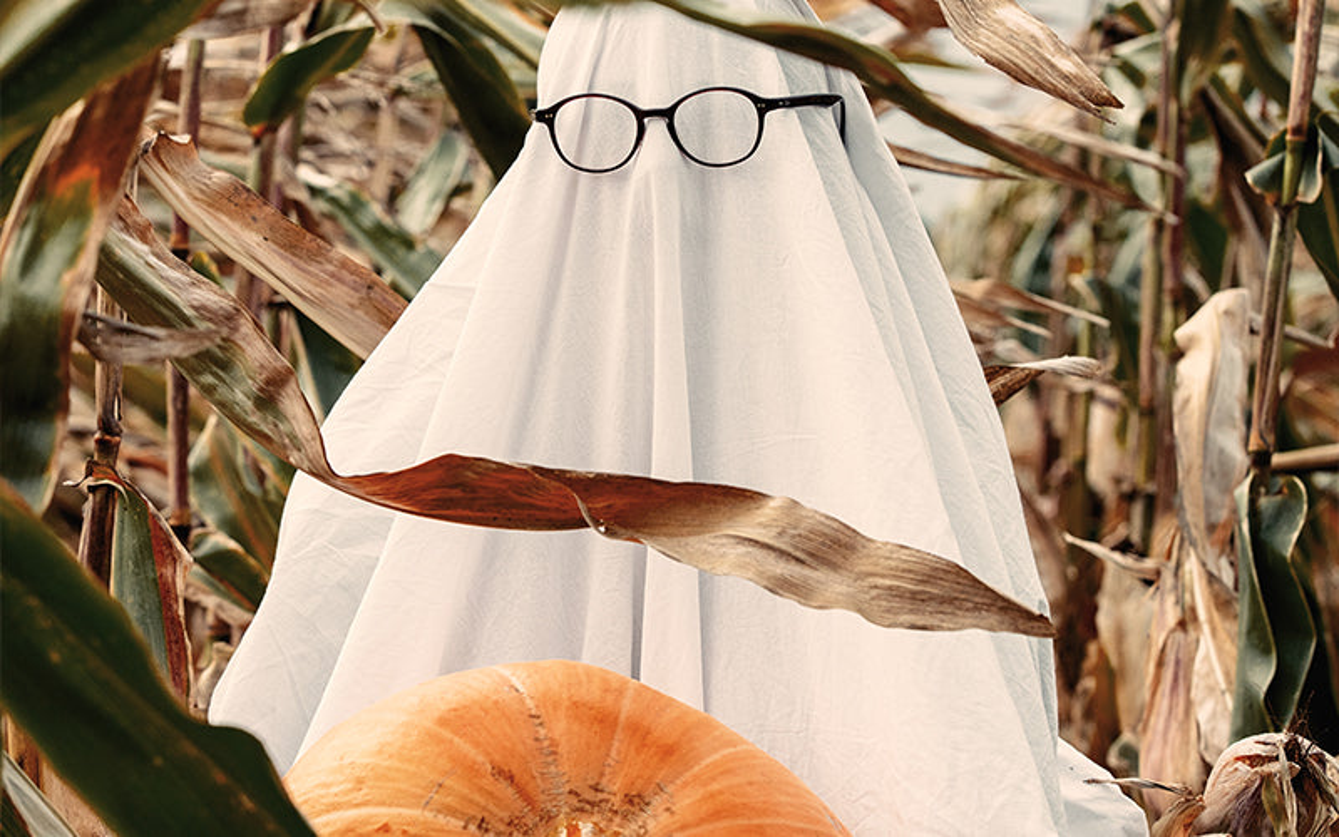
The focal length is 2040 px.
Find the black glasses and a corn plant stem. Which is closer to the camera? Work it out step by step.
Black glasses: at (685, 121), depth ≈ 109.9 cm
Corn plant stem: at (171, 370), depth ≈ 139.6 cm
Compare the depths: 109.9 < 139.6
Answer: black glasses
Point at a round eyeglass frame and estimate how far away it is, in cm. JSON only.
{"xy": [668, 121], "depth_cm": 109.2}
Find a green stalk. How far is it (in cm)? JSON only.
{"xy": [102, 456], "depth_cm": 107.1}
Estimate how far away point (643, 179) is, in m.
1.09
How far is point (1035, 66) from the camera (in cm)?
86.3
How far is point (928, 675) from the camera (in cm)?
96.7
